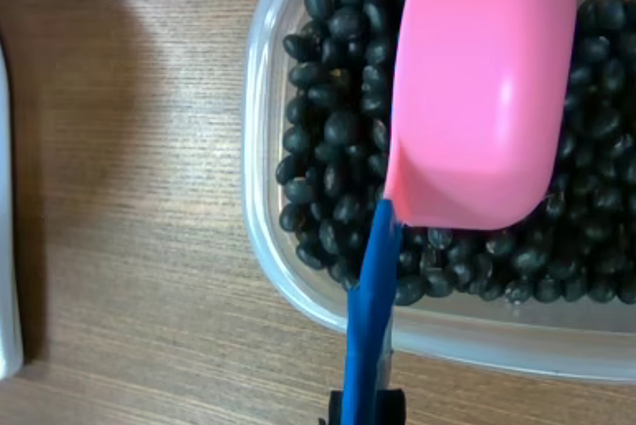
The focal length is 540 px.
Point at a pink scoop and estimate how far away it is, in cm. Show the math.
Position in the image: (489, 17)
Endpoints: (394, 86), (561, 100)
Size in the image = √((561 - 394)² + (100 - 86)²) = 168 px
Physical size ≈ 3.8 cm
Depth = focal length · physical size / size in the image = 540 · 3.8 / 168 = 12.2 cm
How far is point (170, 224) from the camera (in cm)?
25.2
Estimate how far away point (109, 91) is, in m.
0.255
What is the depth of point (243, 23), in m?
0.230
